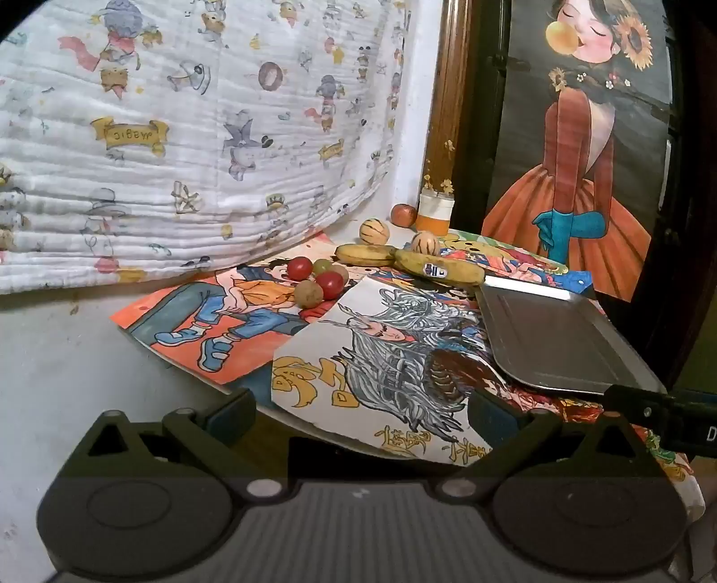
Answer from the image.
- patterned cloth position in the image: (179, 135)
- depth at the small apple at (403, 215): 31 inches
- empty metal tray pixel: (560, 341)
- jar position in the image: (436, 214)
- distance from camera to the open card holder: Not in frame
